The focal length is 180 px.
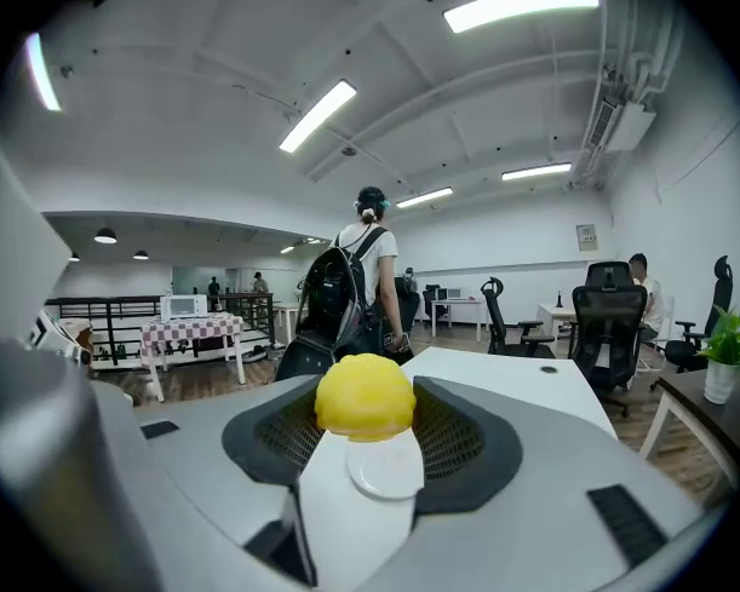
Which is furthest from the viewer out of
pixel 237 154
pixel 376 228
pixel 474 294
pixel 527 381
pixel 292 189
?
pixel 474 294

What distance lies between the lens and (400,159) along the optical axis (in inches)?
123.47

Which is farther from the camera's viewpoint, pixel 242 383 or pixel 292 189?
pixel 292 189

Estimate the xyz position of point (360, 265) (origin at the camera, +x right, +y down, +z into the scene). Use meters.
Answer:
(-0.045, -0.139, 0.830)

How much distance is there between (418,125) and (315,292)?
3.159 meters

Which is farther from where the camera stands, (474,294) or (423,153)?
(474,294)

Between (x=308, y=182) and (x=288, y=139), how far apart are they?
6.857 feet

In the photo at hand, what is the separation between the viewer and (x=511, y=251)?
3537mm

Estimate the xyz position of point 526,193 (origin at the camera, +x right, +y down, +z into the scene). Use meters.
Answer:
(3.623, -2.356, 3.101)

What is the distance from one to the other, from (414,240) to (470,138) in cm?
314.9

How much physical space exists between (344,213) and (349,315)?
173.50 inches

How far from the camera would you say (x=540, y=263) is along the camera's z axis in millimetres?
3134

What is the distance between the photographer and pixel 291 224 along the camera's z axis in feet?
11.518

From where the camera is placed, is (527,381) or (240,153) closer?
(527,381)

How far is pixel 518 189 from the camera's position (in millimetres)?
2998

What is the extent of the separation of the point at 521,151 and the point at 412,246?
3630mm

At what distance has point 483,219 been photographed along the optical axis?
152.98 inches

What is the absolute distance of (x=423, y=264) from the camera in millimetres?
5124

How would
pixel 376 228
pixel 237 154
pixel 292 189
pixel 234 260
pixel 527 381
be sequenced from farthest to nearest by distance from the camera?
pixel 234 260
pixel 292 189
pixel 237 154
pixel 376 228
pixel 527 381

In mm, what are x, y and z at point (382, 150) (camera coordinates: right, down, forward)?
(224, -2746, 2898)

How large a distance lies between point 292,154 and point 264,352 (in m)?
3.739

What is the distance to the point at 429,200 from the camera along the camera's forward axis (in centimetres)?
425.2

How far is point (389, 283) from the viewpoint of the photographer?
0.942 m
